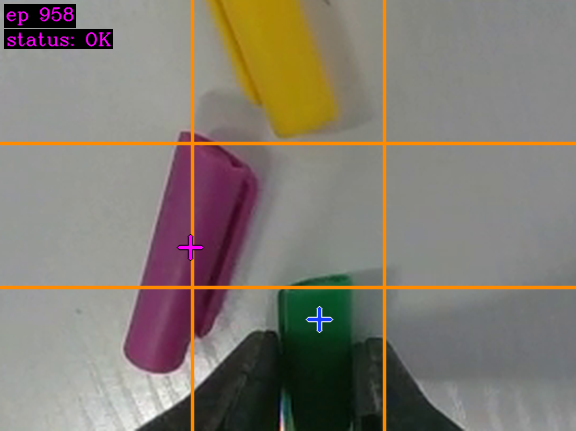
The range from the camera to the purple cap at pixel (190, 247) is 14 cm.
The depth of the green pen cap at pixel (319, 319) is 14 cm.
